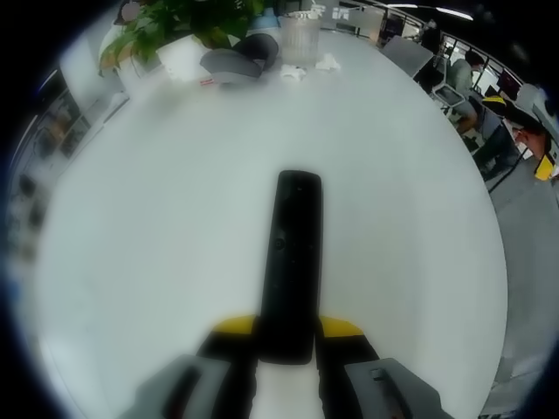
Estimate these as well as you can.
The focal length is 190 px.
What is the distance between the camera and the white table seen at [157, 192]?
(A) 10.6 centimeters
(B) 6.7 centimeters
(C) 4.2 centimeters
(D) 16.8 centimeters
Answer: D
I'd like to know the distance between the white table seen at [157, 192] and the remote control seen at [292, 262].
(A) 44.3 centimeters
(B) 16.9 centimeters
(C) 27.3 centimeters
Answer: B
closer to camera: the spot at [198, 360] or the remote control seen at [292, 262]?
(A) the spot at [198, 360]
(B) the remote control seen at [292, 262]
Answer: A
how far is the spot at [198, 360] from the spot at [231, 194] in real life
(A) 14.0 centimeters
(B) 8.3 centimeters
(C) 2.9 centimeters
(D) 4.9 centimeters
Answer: A
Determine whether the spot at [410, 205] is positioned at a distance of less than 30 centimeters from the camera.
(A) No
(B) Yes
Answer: B
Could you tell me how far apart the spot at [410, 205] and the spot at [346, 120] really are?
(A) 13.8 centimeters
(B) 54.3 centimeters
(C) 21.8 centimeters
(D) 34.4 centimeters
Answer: A
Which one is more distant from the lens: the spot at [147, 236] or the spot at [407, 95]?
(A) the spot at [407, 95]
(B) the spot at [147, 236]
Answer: A
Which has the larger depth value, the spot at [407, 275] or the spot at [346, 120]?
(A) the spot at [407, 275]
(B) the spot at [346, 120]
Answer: B
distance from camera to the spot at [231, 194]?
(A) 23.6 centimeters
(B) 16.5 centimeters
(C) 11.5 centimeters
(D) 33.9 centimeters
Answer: B
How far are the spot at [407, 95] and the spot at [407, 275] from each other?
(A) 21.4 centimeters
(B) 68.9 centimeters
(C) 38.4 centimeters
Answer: C
